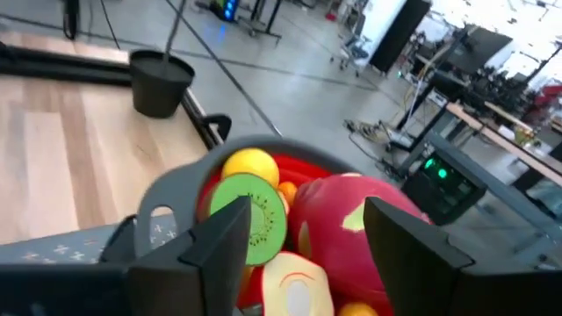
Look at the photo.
quick check: point [93, 75] or point [448, 61] closer to cam?

Point [93, 75]

Point [128, 220]: more than 43 cm from the lens or not?

No

Point [526, 86] or point [175, 254]: which one is nearer the camera?

Point [175, 254]

How far away from the viewer does point [176, 48] sit? A rough figure will do.

303 cm

